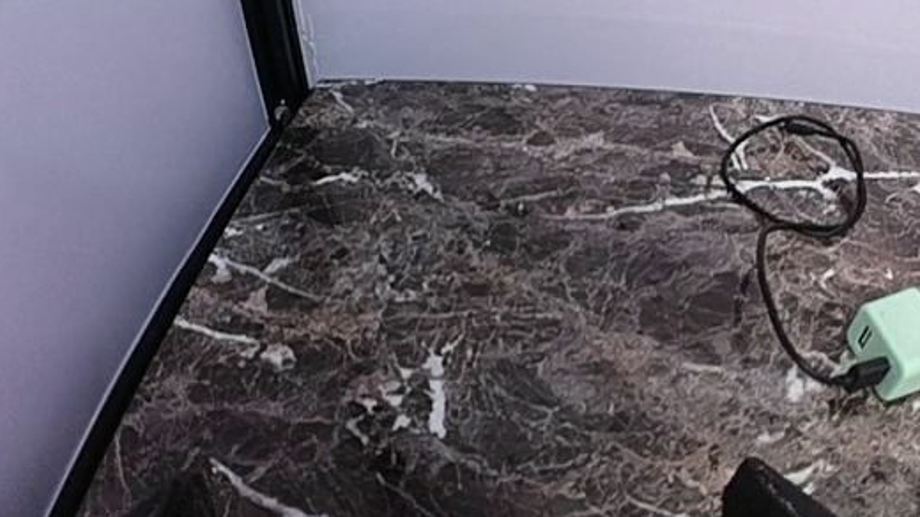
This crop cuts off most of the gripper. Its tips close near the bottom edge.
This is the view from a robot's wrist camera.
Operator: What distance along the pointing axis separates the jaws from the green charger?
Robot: 9.2 cm.
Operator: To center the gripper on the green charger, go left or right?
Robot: Right.
